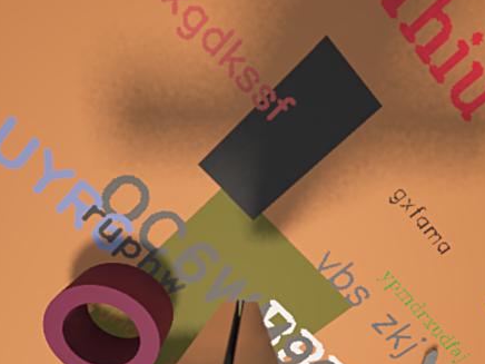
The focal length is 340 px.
[request] Which side of the fingers is the roll of tape at column 96, row 342 on, and how far over? Answer in inches. A rough figure will do.
[reply] left by 3 inches
[request] To center the point at column 21, row 114 on the gripper's axis, what sideways and vertical motion is required? Answer in inches. A rough figure will do.
[reply] left by 3 inches, then up by 2 inches
[request] Along the approach axis only, how far from the fingertips to the roll of tape at column 96, row 342? Answer in inches. A rough figure will do.
[reply] 1 inch
[request] What is the fingertip distance to the point at column 343, row 353? Answer in inches. A rough figure will do.
[reply] 3 inches
[request] In camera terms, does the TCP go up or down to point at the roll of tape at column 96, row 342?
[reply] down
